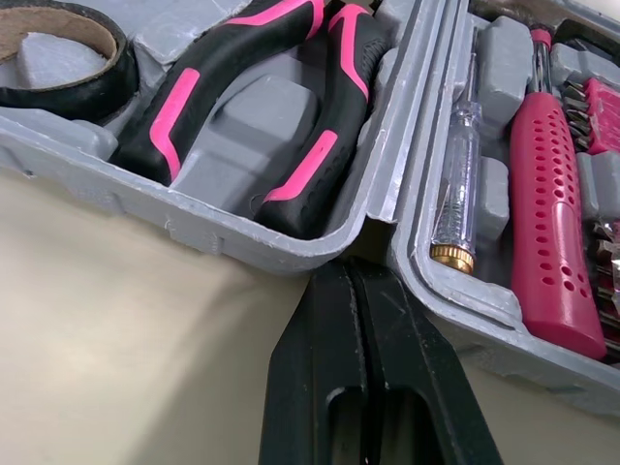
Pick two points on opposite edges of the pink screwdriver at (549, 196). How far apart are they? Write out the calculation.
True span ≈ 2.2 cm
Endpoints: (511, 203), (580, 192)
Span in the image = √((580 − 511)² + (203 − 192)²) = 70 px
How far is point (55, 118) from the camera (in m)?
0.082
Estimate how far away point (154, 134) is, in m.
0.084
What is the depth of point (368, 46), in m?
0.123
